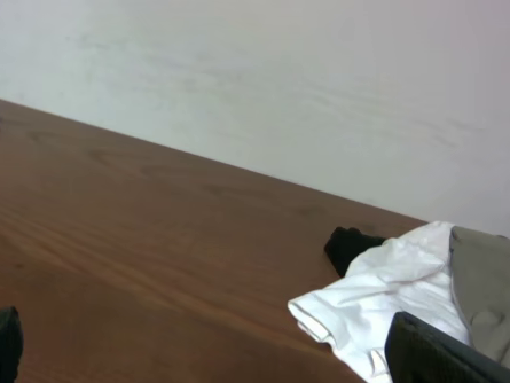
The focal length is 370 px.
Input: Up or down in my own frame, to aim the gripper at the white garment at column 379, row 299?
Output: Down
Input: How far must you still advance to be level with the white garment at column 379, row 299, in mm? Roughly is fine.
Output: 208 mm
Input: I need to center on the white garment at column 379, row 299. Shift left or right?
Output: Right
